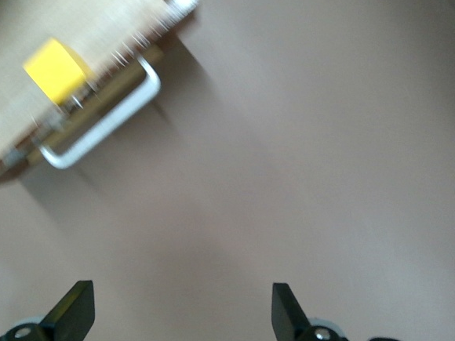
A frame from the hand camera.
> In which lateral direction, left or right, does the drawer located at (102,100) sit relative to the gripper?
left
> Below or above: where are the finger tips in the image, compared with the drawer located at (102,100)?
below
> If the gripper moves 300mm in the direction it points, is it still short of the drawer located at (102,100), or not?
no
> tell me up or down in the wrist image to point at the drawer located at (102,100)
up
